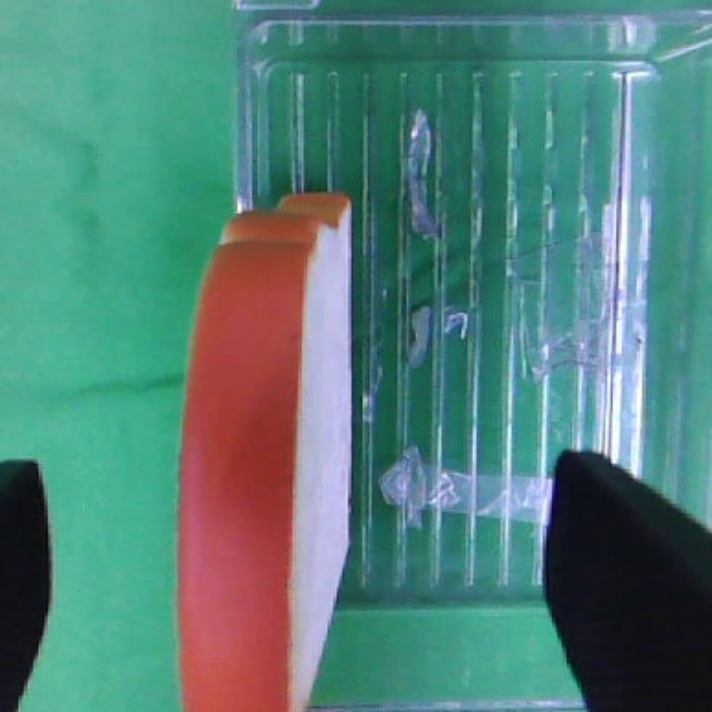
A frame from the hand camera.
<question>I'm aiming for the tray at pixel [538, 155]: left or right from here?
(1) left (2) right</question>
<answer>(2)</answer>
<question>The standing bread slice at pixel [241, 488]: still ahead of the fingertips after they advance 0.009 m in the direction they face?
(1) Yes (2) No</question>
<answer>(1)</answer>
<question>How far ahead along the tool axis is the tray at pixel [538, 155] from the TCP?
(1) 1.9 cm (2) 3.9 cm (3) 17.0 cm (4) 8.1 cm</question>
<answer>(3)</answer>
